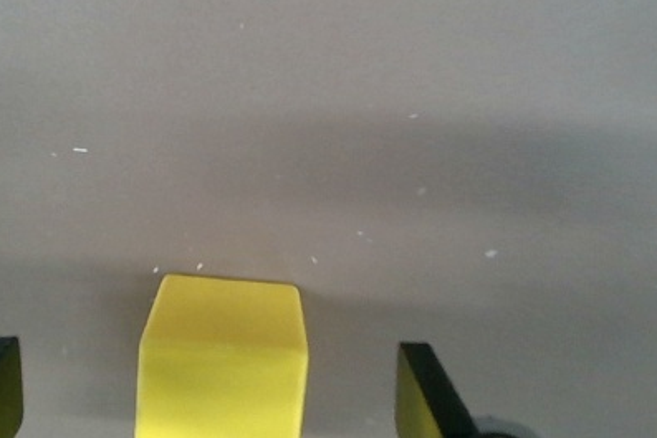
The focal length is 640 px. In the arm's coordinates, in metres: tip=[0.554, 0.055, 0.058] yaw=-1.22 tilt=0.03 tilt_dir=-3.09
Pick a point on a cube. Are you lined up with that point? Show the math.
Cube: at (222, 407)
Spot straight below the gripper: (226, 265)
Offset right in the picture ≈ 0.000 m
Offset up in the picture ≈ -0.027 m
Picture right, in the arm's axes = (cos(yaw), sin(yaw)) = (cos(-1.22), sin(-1.22)) = (0.344, -0.939)
Picture up, in the arm's axes = (-sin(yaw), cos(yaw)) = (0.939, 0.344)
Move = offset right × picture right + offset up × picture up = 0.000 × (0.344, -0.939) + (-0.027) × (0.939, 0.344) = (-0.025, -0.009) m
Goal = tip + move = (0.554, 0.055) + (-0.025, -0.009) = (0.529, 0.046) m
Length of the move = √((-0.025)² + (-0.009)²) = 0.027 m
Lined up (within 0.02 m)? 0.027 ≥ 0.02, so no
